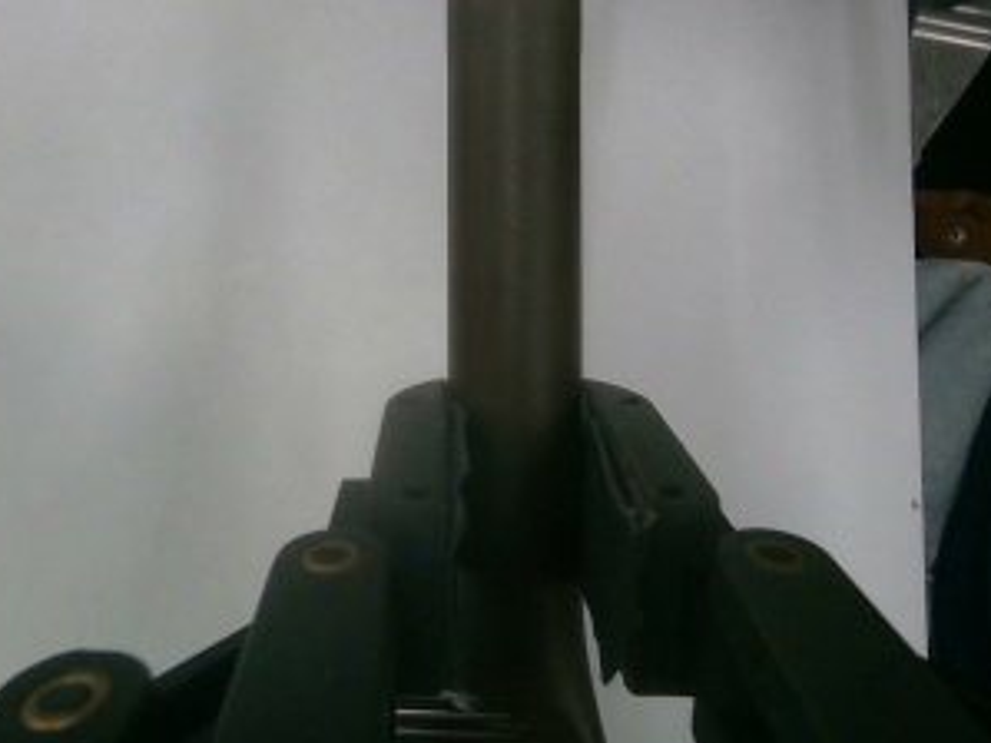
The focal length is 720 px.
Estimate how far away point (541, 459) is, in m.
0.08
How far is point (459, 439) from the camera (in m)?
0.08
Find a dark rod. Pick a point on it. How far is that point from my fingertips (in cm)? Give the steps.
Where the fingertips would meet: pixel (506, 446), depth: about 11.4 cm
Dark rod: pixel (515, 38), depth: about 8.1 cm
Forward = object depth - fingertip depth = 8.1 - 11.4 = -3.3 cm
Right of the fingertips: about -0.2 cm
Down from the fingertips: about -4.8 cm
Total distance = sqrt(forward^2 + right^2 + down^2) = sqrt((-3.3)^2 + (-0.2)^2 + (-4.8)^2) = 5.8 cm
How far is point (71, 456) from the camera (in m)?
0.18
